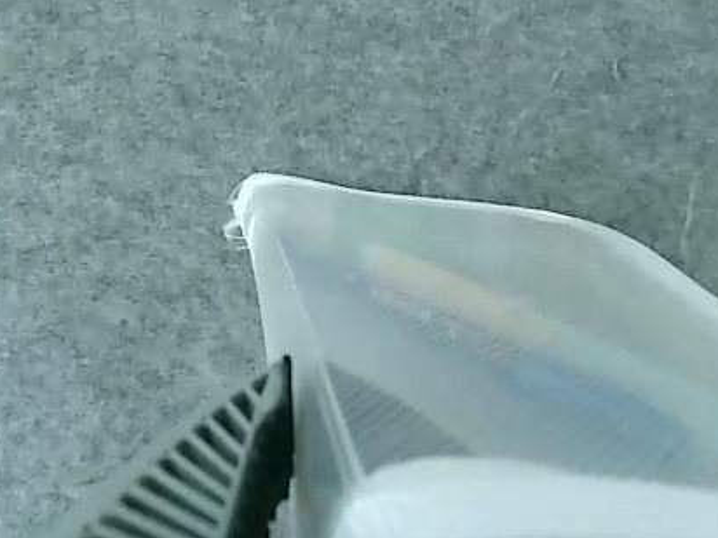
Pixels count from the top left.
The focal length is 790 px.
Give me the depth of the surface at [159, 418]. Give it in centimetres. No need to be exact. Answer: It's roughly 28cm from the lens.
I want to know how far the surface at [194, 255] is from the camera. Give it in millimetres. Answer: That's 302mm.
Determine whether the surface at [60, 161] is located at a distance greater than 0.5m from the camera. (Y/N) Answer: N
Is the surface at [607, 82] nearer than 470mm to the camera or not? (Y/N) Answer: Y
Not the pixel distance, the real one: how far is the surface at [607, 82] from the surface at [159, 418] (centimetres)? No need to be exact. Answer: ~23cm
